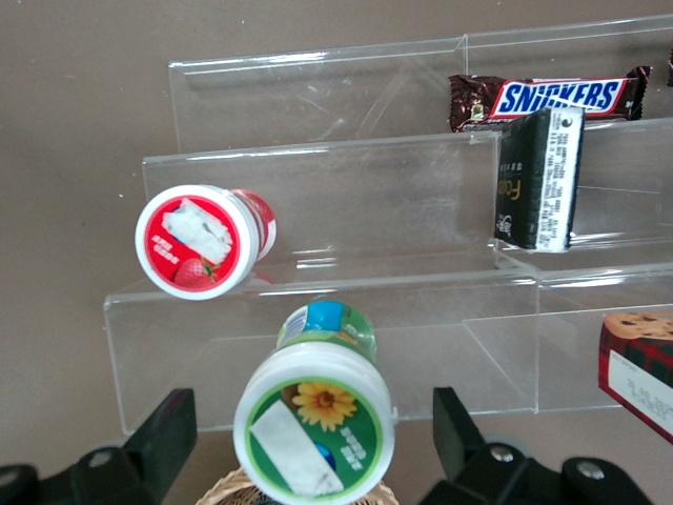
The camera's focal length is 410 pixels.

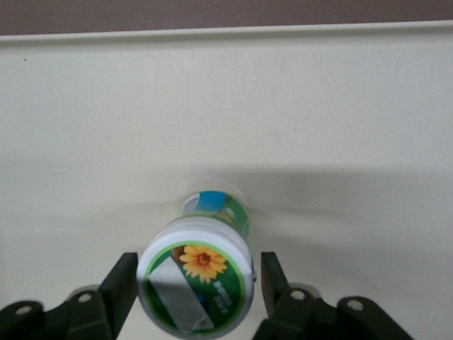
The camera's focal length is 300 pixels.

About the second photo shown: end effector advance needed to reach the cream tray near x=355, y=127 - 55 mm
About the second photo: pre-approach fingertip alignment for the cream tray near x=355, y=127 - right 101 mm; up 68 mm
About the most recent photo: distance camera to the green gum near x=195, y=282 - 130 mm
